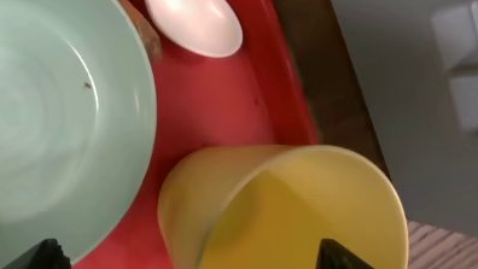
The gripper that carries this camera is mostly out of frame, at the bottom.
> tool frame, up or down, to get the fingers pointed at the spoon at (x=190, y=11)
up
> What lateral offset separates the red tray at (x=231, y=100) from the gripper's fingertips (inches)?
0.8in right
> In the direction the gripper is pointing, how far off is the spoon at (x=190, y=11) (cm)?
11.0cm
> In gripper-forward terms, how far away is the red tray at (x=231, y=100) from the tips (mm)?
112mm
